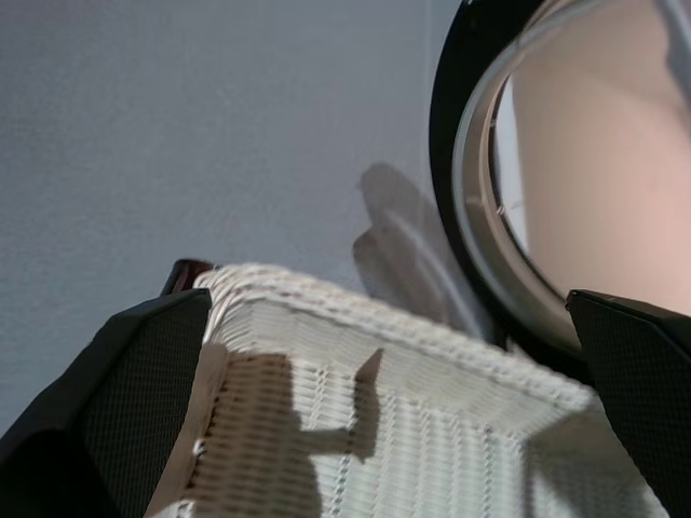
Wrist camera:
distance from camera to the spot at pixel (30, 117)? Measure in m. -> 0.635 meters.
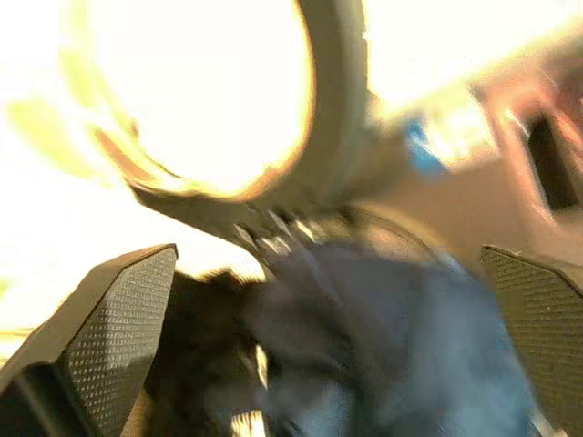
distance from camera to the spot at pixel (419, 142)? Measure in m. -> 0.347 meters.
